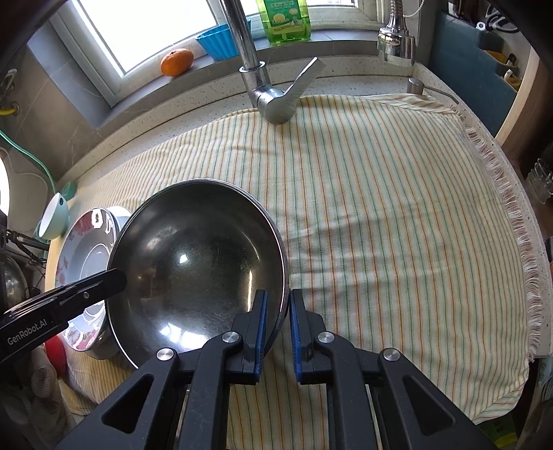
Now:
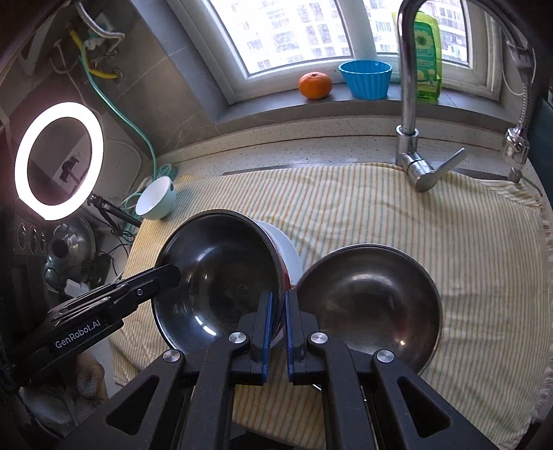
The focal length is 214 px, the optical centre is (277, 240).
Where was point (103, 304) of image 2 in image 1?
on the gripper
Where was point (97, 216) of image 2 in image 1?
[19, 252]
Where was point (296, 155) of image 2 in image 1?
[165, 136]
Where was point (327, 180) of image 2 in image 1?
[180, 147]
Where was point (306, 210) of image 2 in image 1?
[156, 183]
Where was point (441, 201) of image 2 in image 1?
[307, 126]
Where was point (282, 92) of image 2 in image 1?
[154, 80]
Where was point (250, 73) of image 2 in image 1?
[125, 71]
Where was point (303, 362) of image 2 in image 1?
on the gripper
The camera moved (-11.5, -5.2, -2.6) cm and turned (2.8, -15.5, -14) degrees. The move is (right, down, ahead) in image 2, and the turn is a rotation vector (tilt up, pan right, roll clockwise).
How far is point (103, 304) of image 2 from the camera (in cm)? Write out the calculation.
In image 1: it moves with the camera, so can't triangulate
Depth by eye ≈ 8.5 cm
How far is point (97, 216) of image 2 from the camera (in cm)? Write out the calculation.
In image 1: (19, 252)
Lens distortion: too large to triangulate
Depth by eye ≈ 50.2 cm
